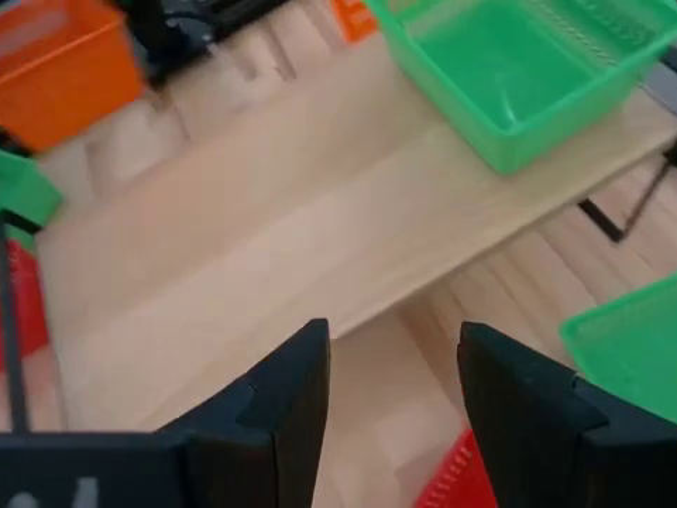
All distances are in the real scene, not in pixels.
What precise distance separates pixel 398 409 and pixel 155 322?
0.201 m

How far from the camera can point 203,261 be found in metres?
0.307

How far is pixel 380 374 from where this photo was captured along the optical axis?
1.275ft

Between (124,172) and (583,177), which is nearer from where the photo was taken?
(583,177)

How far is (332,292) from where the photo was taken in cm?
27.4

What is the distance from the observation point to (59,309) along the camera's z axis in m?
0.324

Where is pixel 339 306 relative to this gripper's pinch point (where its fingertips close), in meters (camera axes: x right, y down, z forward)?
(-0.014, 0.012, 0.160)

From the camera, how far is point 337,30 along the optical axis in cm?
58.7

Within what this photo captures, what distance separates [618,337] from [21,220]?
1.517ft

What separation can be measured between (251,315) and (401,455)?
17.6 cm

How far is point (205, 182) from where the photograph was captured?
0.336 metres

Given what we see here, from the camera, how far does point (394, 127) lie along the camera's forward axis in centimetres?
31.5

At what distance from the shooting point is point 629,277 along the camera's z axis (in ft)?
1.196

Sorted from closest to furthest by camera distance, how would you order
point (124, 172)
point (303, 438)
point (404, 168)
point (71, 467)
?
1. point (71, 467)
2. point (303, 438)
3. point (404, 168)
4. point (124, 172)

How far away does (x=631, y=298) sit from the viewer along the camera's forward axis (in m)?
0.307

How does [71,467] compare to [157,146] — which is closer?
[71,467]

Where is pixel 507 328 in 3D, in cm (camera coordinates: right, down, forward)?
(14.1, 6.2, 37.6)

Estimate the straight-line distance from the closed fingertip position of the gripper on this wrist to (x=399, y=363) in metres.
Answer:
0.292

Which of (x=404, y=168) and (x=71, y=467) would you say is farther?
(x=404, y=168)

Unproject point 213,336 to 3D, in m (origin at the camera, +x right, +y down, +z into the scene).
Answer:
(-0.076, 0.050, 0.282)

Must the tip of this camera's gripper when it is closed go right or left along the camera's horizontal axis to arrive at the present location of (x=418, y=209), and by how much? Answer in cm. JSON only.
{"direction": "right", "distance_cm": 3.5}

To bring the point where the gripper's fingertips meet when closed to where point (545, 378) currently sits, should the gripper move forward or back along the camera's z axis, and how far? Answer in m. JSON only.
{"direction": "back", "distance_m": 0.036}

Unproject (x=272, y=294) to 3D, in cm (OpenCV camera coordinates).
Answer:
(-4.0, 2.5, 28.3)

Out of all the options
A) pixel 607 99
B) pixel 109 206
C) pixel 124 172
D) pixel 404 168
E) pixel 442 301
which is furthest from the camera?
pixel 124 172

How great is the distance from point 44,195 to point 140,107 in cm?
16.6

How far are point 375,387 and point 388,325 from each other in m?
0.055

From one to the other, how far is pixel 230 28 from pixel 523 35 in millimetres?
458
